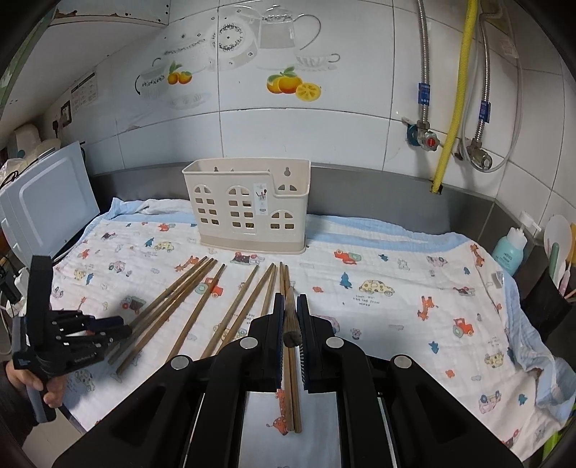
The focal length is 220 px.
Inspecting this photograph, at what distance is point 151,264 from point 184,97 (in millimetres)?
350

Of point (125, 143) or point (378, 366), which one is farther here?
point (125, 143)

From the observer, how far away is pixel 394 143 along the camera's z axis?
359 mm

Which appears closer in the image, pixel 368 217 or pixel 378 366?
pixel 378 366

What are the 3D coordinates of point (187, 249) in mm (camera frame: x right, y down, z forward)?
(-182, 9, 377)

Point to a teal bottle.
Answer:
(509, 248)

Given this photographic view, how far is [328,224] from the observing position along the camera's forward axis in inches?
17.02

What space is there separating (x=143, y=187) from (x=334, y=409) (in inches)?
24.04

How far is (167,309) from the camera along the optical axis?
0.889 ft

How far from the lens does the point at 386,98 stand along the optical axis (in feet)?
1.014

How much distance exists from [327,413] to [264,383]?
16.9cm

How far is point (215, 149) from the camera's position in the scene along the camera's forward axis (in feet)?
1.404

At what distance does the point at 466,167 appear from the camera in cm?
34.2

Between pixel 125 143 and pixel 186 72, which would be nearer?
pixel 186 72

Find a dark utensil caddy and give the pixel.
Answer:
[550, 298]

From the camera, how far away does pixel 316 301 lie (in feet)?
0.956

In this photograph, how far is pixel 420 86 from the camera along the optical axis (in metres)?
0.255

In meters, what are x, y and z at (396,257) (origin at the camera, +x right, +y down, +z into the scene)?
(0.194, 0.023, 0.359)

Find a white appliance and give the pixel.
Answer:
(47, 201)

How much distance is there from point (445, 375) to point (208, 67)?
63.3cm
